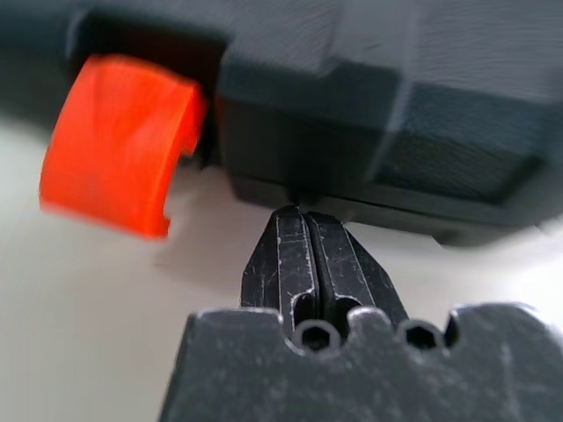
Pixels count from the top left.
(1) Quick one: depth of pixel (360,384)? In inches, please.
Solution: The depth is 1.7 inches.
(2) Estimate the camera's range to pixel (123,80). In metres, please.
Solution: I'd estimate 0.071 metres.
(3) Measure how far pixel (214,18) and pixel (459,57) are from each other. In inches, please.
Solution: 1.8 inches or so.
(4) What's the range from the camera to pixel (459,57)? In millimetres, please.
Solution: Roughly 63 millimetres.
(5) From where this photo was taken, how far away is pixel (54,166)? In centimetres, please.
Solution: Looks like 7.0 centimetres.
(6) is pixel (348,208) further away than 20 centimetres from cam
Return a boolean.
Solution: False
